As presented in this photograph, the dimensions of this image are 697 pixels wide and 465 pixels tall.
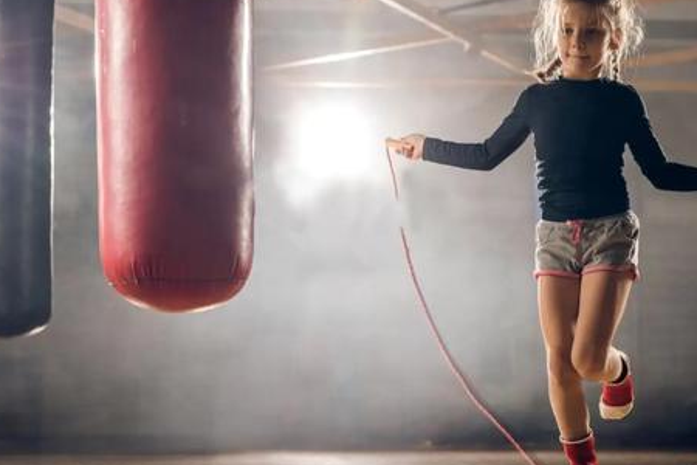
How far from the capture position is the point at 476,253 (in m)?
10.1

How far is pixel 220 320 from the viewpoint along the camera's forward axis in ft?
32.2

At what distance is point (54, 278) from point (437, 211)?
106 inches

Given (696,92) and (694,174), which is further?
(696,92)

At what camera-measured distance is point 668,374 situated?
1010 centimetres

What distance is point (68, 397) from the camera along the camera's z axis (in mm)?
9674

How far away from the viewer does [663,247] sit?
10082 millimetres

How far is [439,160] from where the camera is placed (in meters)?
3.60

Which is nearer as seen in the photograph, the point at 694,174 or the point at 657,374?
the point at 694,174

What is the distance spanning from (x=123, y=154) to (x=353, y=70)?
6.29m

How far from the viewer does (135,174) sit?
3.80 m

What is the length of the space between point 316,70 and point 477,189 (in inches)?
55.8

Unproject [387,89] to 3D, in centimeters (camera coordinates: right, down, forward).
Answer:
(28, -101, 1002)

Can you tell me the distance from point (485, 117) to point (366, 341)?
5.91 feet

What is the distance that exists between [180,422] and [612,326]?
6606mm

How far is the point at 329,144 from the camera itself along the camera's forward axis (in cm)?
992

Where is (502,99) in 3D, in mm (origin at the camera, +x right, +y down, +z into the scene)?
(1096, -942, 10075)

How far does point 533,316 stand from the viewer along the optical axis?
396 inches

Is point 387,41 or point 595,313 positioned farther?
point 387,41

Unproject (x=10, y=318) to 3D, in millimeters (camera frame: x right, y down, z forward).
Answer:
(-1184, 301, 4955)

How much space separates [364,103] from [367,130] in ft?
0.66
